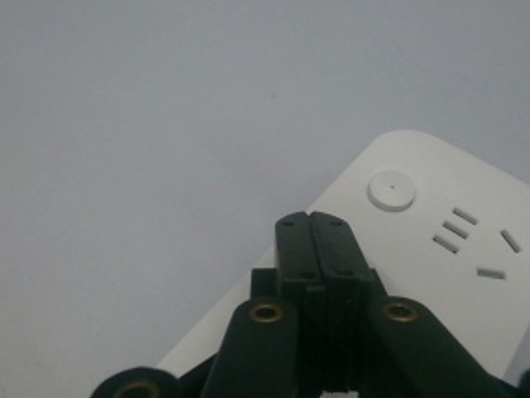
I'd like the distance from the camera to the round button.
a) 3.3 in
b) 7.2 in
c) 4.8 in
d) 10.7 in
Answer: c
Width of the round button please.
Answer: 0.6 in
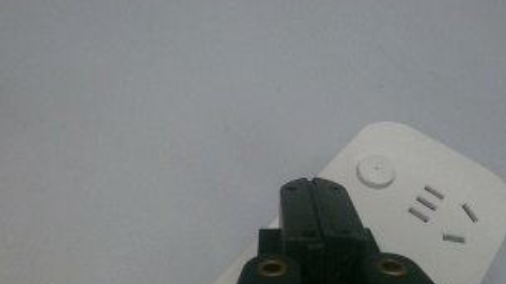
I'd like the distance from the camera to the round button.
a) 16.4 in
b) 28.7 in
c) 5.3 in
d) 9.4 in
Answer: c
